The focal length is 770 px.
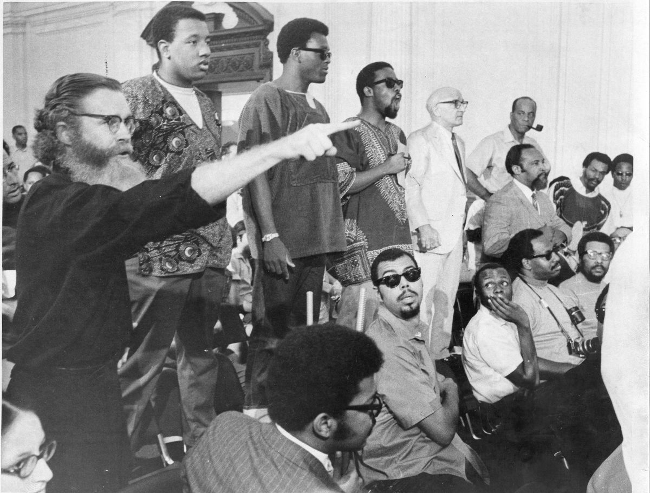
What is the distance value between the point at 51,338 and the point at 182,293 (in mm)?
594

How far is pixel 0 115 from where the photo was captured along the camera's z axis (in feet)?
11.9

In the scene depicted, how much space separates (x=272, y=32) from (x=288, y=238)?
0.96 m

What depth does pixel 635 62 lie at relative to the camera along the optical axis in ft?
12.2

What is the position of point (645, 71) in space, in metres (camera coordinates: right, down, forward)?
(1.54, -0.84, 3.71)

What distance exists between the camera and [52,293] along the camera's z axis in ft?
11.1

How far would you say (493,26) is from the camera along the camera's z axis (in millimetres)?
3676

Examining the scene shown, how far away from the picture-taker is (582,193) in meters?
3.86

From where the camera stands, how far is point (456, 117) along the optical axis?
3.74 meters

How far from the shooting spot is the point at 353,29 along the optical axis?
359cm

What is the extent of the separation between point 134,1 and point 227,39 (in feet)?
1.54

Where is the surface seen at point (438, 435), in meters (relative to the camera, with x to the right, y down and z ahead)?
(0.48, 0.80, 3.28)

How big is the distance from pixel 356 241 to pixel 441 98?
802 mm

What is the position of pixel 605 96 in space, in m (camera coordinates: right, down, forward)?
(1.36, -0.72, 3.74)

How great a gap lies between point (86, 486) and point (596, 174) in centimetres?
281

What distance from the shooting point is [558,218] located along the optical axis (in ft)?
12.7

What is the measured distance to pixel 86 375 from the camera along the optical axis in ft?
11.1

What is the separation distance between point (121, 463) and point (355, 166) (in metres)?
1.71
